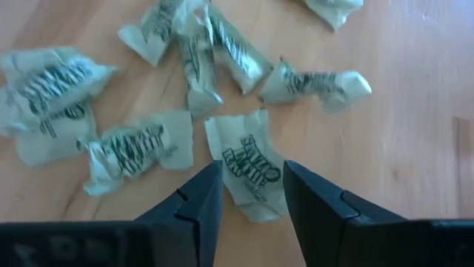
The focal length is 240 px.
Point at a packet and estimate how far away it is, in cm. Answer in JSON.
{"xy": [241, 147], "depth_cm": 11.6}
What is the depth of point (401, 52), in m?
0.156
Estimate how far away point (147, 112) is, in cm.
12.1
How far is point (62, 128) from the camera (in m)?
0.107
